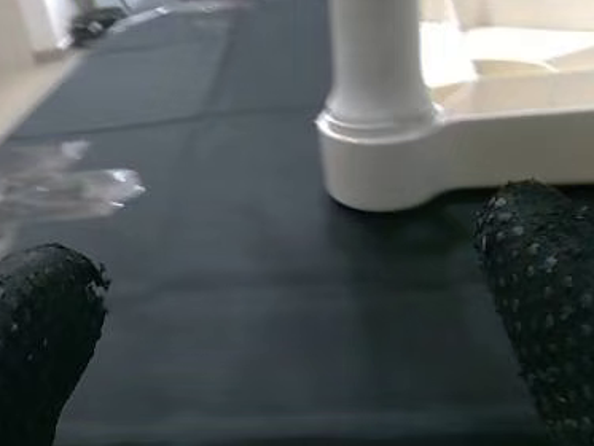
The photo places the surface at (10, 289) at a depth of 3.0 inches.
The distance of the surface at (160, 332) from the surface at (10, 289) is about 6.2 inches.
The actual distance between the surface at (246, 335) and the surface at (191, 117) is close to 9.1 inches.
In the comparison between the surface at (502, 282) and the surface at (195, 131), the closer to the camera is the surface at (502, 282).
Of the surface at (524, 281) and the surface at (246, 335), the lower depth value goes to the surface at (524, 281).
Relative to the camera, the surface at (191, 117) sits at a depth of 16.7 inches.
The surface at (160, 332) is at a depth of 9.1 inches.
